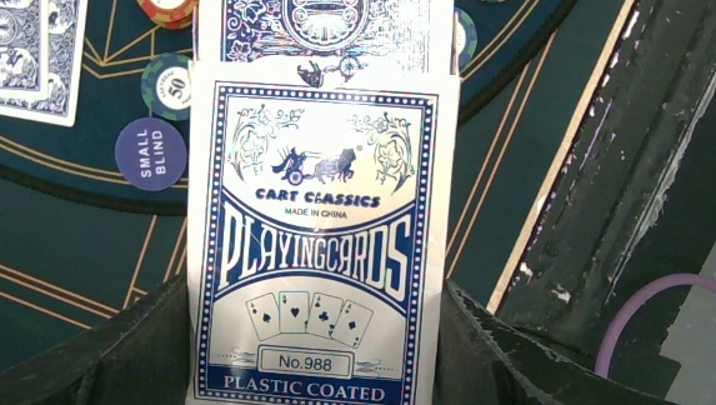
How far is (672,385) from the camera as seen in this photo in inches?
14.55

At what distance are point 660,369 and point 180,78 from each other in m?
0.370

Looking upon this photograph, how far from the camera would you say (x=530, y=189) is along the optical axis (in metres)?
0.354

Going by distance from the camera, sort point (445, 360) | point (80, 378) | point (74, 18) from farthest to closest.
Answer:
point (74, 18), point (445, 360), point (80, 378)

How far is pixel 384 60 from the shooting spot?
0.436ft

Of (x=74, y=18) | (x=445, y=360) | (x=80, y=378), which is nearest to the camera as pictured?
(x=80, y=378)

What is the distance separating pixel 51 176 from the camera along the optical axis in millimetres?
348

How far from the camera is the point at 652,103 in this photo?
0.344m

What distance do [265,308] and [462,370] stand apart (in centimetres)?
5.1

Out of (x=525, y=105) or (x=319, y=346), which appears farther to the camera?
(x=525, y=105)

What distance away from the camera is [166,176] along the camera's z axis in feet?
1.125

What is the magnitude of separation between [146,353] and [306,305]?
0.131 ft

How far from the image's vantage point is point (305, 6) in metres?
0.134

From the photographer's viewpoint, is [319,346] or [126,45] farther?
[126,45]

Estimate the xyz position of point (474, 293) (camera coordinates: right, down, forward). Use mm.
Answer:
(78, 61, 364)

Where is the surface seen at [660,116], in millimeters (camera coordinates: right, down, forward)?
(193, -55, 346)

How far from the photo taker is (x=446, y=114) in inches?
5.09

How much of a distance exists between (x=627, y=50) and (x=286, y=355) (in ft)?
1.091

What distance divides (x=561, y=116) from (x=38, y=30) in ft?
1.112

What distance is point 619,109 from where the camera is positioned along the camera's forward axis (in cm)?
34.6

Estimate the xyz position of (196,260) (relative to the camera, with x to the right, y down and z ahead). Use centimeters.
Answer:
(-4.0, 1.4, 13.0)

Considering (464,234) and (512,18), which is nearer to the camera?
(512,18)

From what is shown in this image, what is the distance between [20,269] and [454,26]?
13.94 inches
